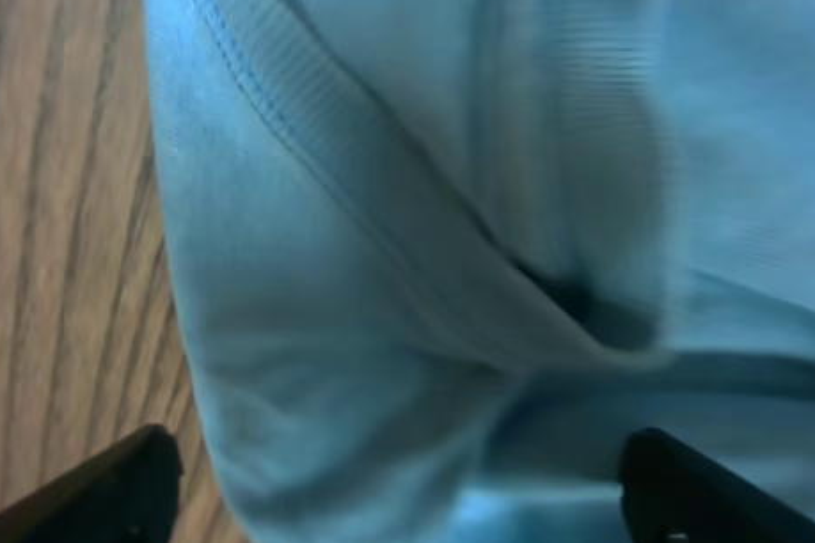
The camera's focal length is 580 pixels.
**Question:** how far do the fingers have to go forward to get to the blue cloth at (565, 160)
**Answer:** 25 millimeters

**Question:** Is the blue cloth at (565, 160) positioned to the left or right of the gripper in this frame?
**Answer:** right

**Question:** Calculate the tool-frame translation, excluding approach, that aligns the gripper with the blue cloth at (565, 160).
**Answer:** right 28 millimeters, up 43 millimeters

